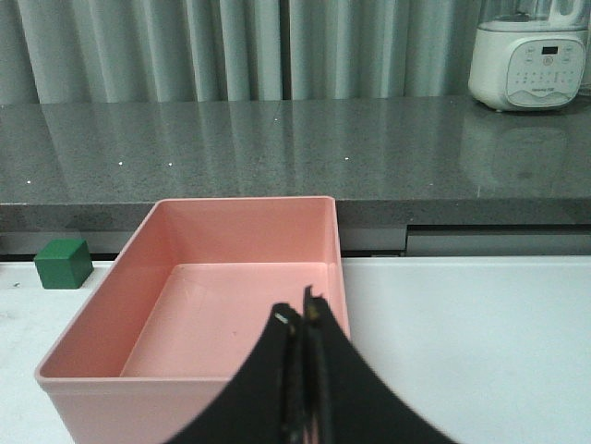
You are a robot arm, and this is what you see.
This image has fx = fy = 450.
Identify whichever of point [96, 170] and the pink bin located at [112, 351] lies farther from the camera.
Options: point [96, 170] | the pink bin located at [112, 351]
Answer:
point [96, 170]
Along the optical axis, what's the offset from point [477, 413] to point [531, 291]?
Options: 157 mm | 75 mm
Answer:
157 mm
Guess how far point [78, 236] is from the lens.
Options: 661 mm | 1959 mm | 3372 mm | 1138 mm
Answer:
661 mm
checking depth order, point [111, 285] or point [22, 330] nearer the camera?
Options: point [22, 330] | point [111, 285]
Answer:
point [111, 285]
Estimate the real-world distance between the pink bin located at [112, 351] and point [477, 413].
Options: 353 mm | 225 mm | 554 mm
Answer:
353 mm
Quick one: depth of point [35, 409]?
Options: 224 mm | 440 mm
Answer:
440 mm
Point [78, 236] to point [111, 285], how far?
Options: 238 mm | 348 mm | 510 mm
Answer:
238 mm
